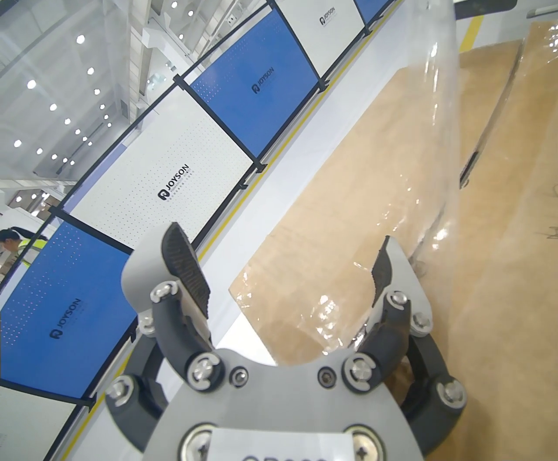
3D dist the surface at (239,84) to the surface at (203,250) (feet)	5.6
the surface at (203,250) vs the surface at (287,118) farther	surface at (287,118)
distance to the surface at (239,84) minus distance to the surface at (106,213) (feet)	1.3
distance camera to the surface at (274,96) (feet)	7.5
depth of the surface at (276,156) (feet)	7.6
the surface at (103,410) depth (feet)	4.9
